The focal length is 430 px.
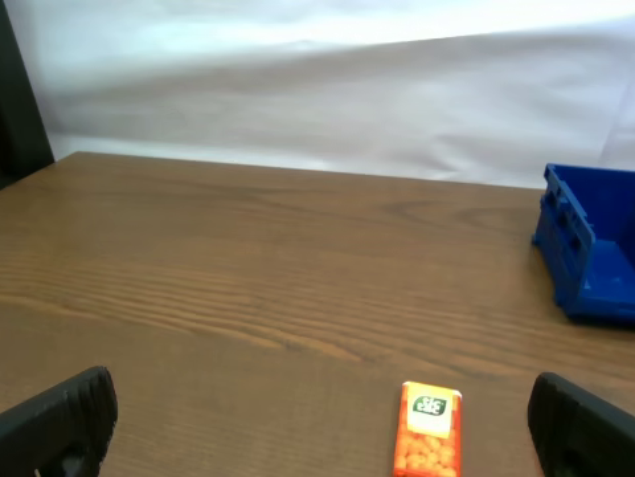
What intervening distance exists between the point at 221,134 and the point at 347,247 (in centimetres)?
29.5

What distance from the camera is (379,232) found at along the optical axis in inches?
19.18

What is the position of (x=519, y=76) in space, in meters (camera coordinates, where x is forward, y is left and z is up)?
(0.499, -0.235, 0.189)

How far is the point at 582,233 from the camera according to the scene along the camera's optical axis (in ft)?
1.094

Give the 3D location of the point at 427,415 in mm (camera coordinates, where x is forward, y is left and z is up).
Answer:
(265, -69, -110)

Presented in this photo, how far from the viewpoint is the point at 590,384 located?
30.5 centimetres

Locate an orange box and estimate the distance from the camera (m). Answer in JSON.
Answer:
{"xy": [430, 428], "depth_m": 0.258}

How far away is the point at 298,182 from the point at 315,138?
0.216 feet

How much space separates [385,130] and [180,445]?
44.6 cm

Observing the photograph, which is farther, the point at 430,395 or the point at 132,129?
the point at 132,129

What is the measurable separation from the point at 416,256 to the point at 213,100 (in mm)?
369

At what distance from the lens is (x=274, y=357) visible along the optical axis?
1.075 feet

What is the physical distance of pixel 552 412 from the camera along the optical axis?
8.4 centimetres

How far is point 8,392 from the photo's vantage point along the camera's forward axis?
29.6 cm

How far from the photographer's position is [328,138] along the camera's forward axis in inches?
23.53

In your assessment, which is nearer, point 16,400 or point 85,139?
point 16,400

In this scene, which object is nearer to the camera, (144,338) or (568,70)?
(144,338)

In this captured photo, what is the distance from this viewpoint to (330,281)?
16.15 inches
